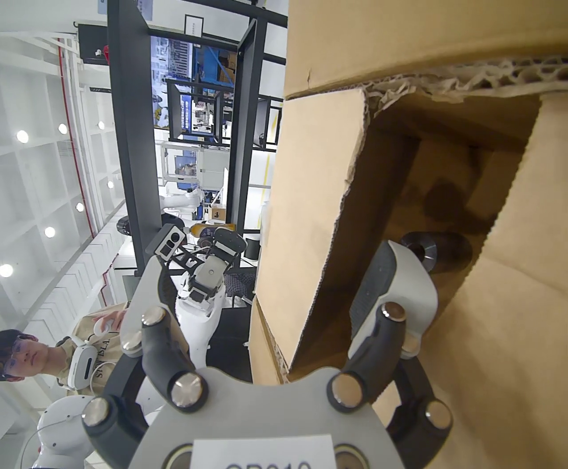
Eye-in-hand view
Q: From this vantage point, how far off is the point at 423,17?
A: Close to 6.0 centimetres.
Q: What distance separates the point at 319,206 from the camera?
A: I'd say 13.8 centimetres.
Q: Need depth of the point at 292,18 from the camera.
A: It's roughly 15.1 centimetres from the lens.
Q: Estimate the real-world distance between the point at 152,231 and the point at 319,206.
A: Around 81.1 centimetres.
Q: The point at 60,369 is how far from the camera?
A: Looks like 81.7 centimetres.
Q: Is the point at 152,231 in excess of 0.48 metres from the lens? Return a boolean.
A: true
